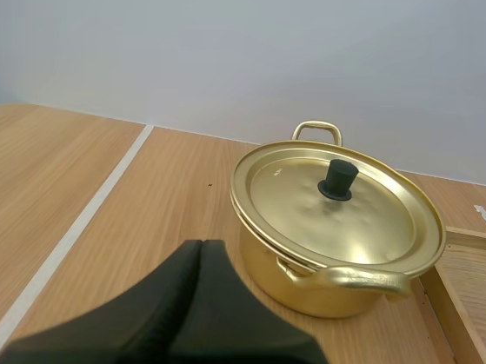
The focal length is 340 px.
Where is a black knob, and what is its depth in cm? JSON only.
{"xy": [342, 172], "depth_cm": 25.6}
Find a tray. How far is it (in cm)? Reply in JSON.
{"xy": [469, 287], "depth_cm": 29.9}
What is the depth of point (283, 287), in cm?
24.4
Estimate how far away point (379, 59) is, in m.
0.402
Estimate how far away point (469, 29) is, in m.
0.372
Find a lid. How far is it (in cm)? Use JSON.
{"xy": [362, 215], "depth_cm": 25.2}
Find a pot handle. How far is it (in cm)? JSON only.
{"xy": [393, 283], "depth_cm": 20.2}
